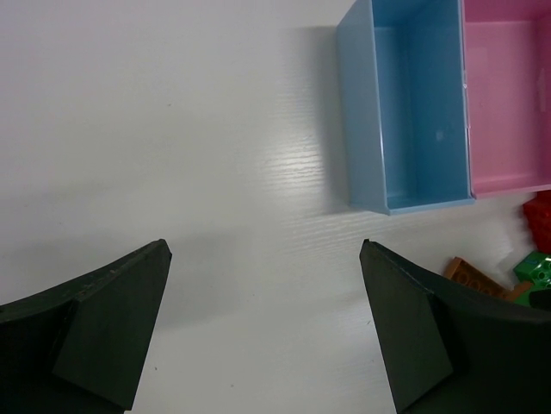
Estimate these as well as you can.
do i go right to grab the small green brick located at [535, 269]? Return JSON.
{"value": true}
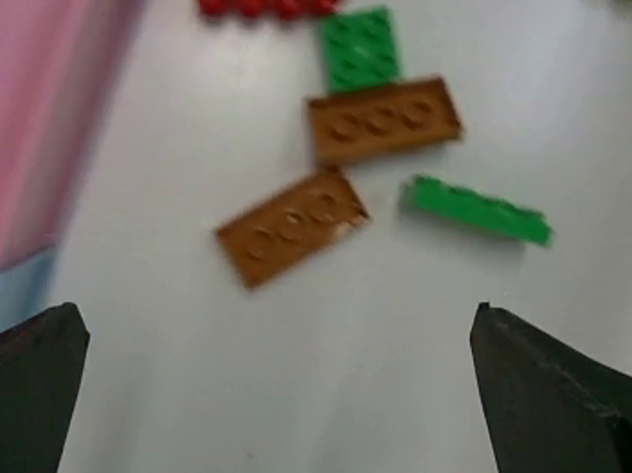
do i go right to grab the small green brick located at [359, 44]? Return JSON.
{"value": true}
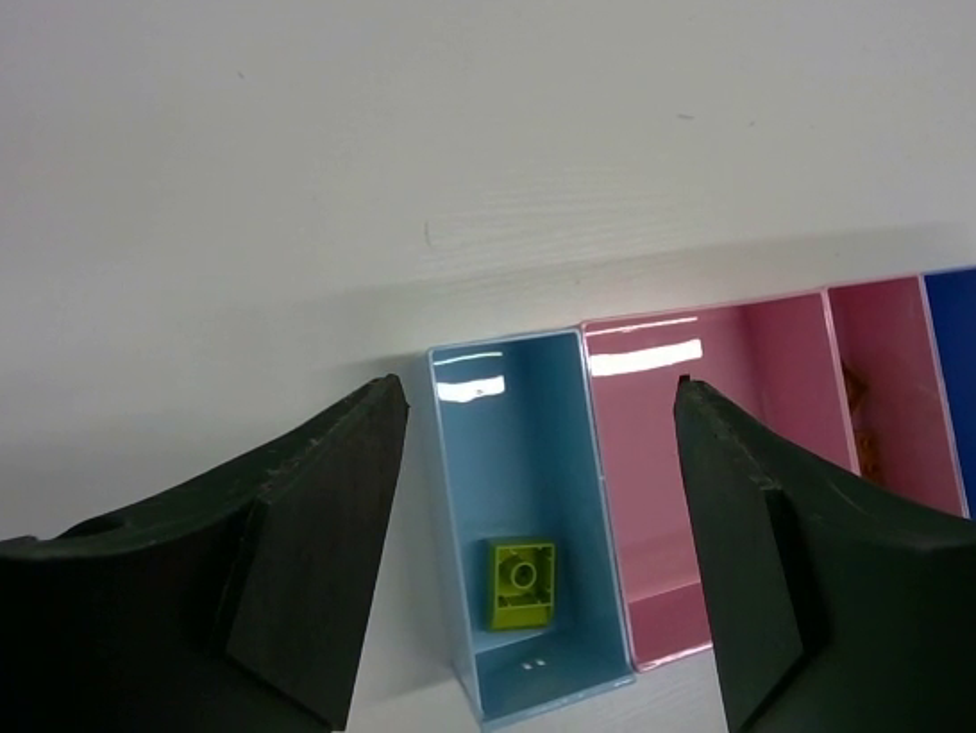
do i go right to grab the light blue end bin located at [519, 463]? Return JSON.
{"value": false}
